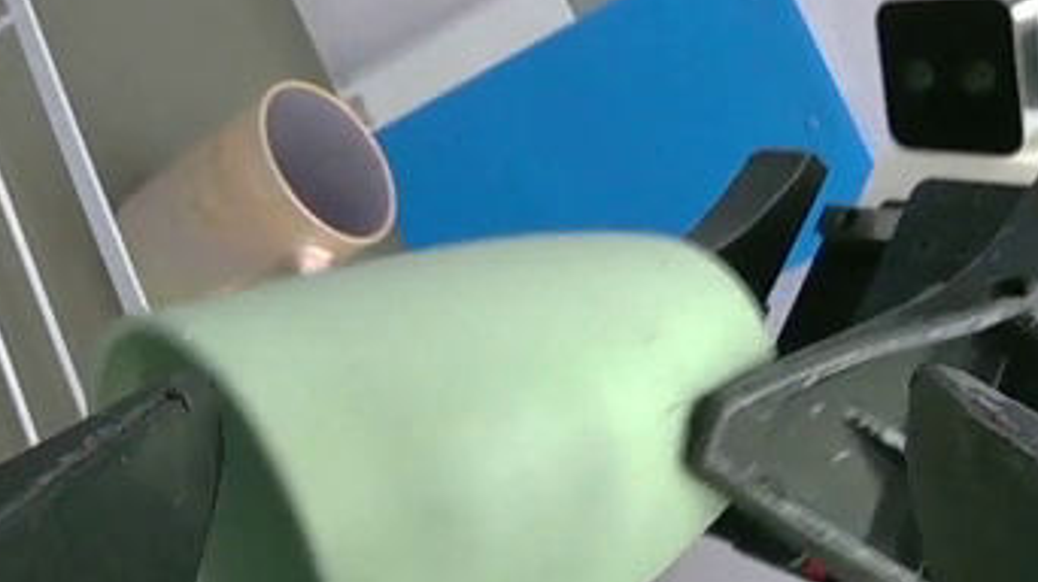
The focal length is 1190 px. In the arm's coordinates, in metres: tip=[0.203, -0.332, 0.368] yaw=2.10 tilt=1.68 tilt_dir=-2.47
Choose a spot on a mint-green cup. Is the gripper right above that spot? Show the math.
Mint-green cup: pixel (456, 422)
Spot straight below the gripper: (448, 456)
Error right in the picture ≈ 0.000 m
Error up in the picture ≈ 0.004 m
Picture right, in the arm's axes = (cos(yaw), sin(yaw)) = (cos(2.10), sin(2.10)) = (-0.505, 0.863)
Picture up, in the arm's axes = (-sin(yaw), cos(yaw)) = (-0.863, -0.505)
Move = error right × picture right + error up × picture up = 0.000 × (-0.505, 0.863) + 0.004 × (-0.863, -0.505) = (-0.003, -0.002) m
Target = tip + move = (0.203, -0.332) + (-0.003, -0.002) = (0.200, -0.334) m
Distance to move = √((-0.003)² + (-0.002)²) = 0.004 m
Lined up (within 0.02 m)? 0.004 < 0.02, so yes
